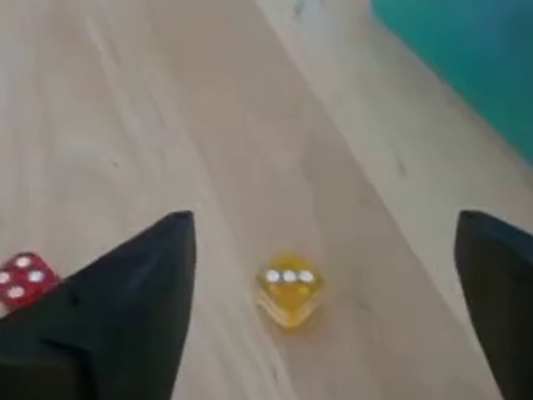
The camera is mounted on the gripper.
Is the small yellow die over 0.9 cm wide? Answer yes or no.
Yes
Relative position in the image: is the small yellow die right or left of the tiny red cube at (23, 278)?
Right
